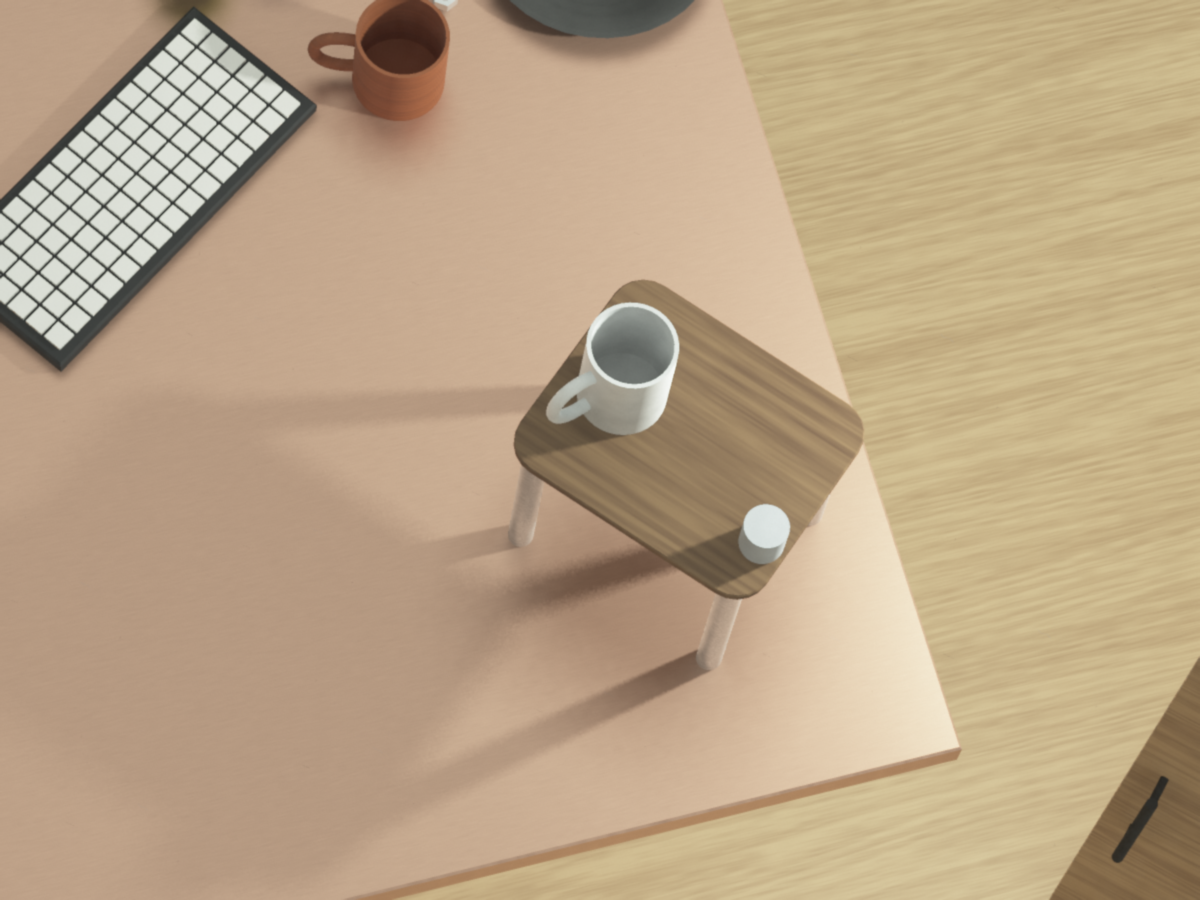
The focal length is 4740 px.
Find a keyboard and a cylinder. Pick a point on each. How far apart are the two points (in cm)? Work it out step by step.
Keyboard: pixel (137, 183), depth ≈ 371.3 cm
Cylinder: pixel (764, 534), depth ≈ 343.1 cm
Offset across the image ≈ 55.2 cm
Depth offset = 371.3 - 343.1 = 28.2 cm
Distance = sqrt(offset across the image^2 + depth offset^2) = sqrt(55.2^2 + 28.2^2) = 62.0 cm
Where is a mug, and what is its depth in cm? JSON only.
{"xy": [622, 371], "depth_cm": 350.1}
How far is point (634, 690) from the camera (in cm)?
361.2
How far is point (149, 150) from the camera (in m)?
3.724
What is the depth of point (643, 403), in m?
3.434
